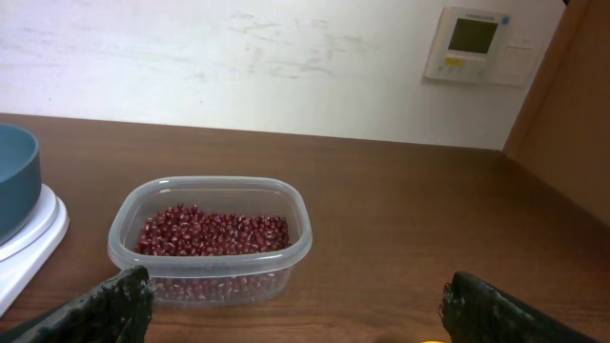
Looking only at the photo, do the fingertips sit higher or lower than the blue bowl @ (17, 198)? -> lower
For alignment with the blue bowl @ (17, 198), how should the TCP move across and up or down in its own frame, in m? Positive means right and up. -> [-0.223, -0.048]
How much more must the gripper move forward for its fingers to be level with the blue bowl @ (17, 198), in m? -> 0.135
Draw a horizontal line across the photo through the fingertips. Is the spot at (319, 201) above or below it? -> above
